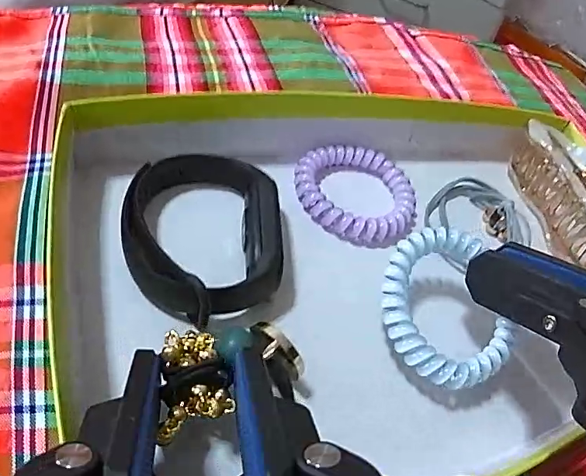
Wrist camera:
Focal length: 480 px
Work out whether the black wristband seen at (202, 235) or the round gold-rimmed charm seen at (284, 352) is the more distant one.
The black wristband is further.
What's the depth to point (421, 48) in centimetres? Round it.
About 31 centimetres.
How far back from the lens is point (263, 440) in centimetres? Round it.
I'd say 9 centimetres.
What distance separates the round gold-rimmed charm seen at (284, 352) from point (421, 48) in centimetres? Round it.
It comes to 26 centimetres.
Distance of the green-rimmed box lid seen at (78, 111) from the lens in centimetres? Round it.
About 15 centimetres from the camera.
i need the depth for point (489, 188)
Answer in centimetres. Round it.
I'd say 22 centimetres.
distance from camera to point (126, 366) in centimetres? Round it.
13 centimetres, roughly.
Is point (560, 235) nearer the camera than point (289, 357), or is it the reverse?
Point (289, 357) is nearer.
